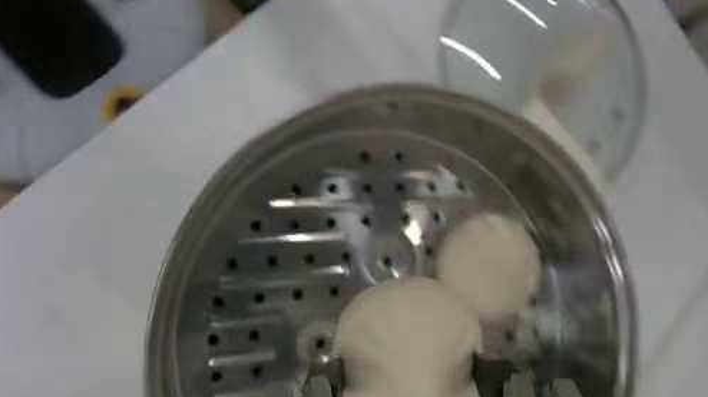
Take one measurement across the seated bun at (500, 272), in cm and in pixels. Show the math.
Physical span ≈ 7.2 cm
Endpoints: (455, 227), (529, 301)
Apparent span = √((529 − 455)² + (301 − 227)²) = 105 px
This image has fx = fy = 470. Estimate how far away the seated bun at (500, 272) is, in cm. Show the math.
Depth = focal length × physical span / apparent span = 470 × 7.2 / 105 = 32.2 cm
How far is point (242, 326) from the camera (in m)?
0.298
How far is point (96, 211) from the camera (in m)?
0.404
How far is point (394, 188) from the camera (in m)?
0.337
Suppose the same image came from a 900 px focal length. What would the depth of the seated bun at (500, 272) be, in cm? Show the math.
Depth = focal length × physical span / apparent span = 900 × 7.2 / 105 = 61.7 cm
